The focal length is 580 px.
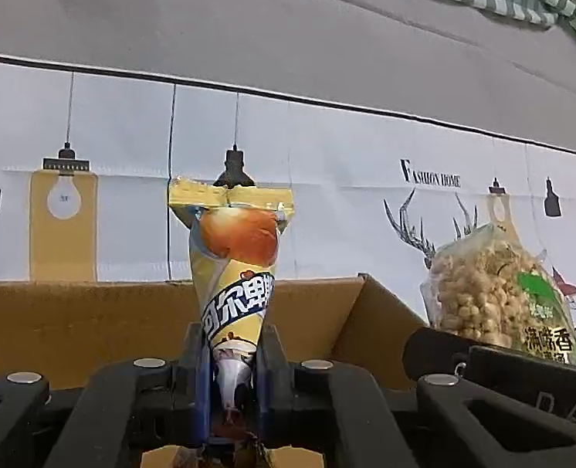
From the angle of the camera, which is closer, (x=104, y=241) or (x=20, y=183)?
(x=20, y=183)

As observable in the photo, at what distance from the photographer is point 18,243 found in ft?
1.450

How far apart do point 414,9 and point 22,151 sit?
519 millimetres

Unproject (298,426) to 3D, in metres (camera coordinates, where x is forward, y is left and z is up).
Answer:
(0.098, -0.002, -0.034)

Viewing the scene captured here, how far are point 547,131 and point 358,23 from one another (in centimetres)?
48.5

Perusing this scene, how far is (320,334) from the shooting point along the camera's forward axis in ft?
1.363

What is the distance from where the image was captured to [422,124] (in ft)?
2.367

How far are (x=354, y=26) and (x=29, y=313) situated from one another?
0.503 metres

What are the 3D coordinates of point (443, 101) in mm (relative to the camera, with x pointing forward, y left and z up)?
(748, -214, 177)

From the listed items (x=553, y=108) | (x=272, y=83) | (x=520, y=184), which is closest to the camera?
(x=272, y=83)

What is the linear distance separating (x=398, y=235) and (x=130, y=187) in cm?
32.9

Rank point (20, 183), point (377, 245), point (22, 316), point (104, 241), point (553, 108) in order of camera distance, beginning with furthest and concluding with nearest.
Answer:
point (553, 108) → point (377, 245) → point (104, 241) → point (20, 183) → point (22, 316)

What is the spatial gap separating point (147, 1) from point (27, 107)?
0.146 meters

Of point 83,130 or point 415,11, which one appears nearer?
point 83,130

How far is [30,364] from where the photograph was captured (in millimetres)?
298

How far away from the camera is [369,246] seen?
0.652 metres

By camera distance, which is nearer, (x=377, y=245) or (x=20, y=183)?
(x=20, y=183)

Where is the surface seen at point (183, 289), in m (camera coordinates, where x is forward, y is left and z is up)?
(0.326, 0.060, -0.032)

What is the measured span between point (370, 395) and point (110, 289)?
236 mm

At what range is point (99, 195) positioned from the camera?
48.3 cm

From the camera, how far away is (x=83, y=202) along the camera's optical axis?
0.475m

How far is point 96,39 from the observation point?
460 millimetres

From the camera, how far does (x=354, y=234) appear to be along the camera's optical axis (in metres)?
0.643
